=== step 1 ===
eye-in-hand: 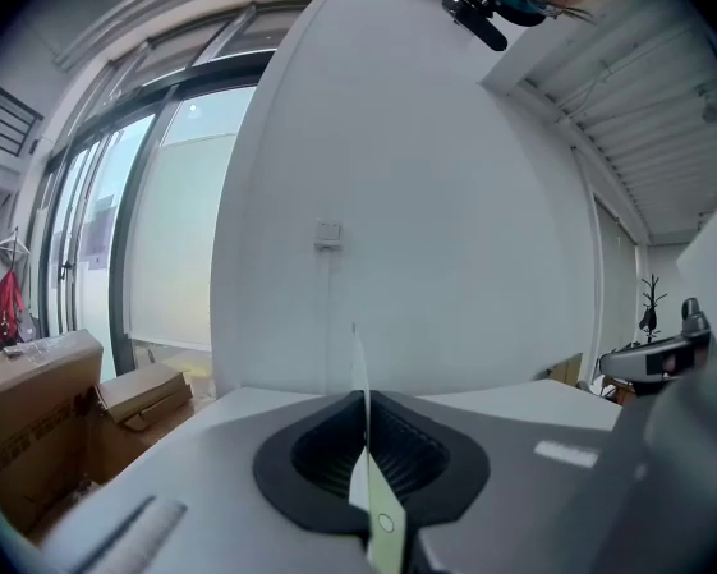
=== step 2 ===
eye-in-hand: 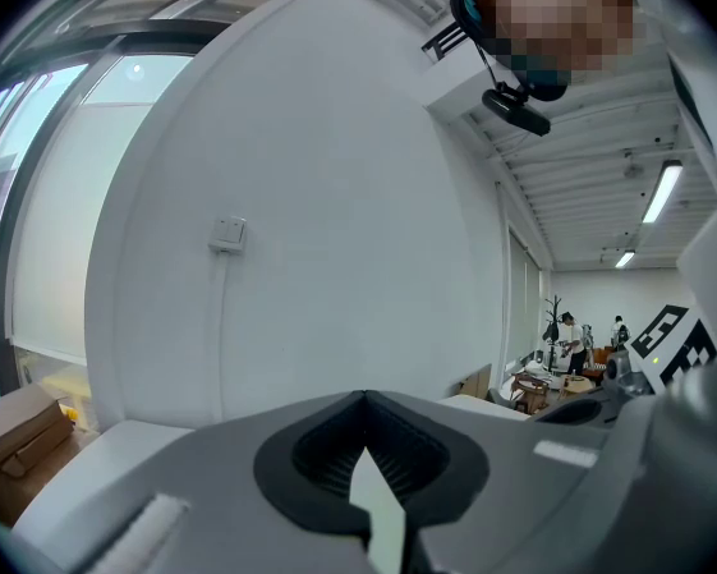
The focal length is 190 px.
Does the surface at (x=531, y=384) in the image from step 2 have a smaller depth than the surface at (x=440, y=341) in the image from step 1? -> nope
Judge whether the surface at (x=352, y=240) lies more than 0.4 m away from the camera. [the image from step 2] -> yep
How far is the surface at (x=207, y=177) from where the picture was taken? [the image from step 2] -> 0.421 m
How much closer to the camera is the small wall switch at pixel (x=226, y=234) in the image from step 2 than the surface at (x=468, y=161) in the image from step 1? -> 0.262 m
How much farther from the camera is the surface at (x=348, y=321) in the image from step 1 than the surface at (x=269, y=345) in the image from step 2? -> 0.114 m
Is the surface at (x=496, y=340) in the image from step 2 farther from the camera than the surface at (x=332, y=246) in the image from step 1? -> yep
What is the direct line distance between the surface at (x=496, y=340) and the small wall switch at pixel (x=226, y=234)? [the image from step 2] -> 1.809 m
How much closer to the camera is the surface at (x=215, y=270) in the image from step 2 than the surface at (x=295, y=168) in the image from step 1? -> 0.168 m
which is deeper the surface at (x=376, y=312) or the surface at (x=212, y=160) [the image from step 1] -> the surface at (x=212, y=160)
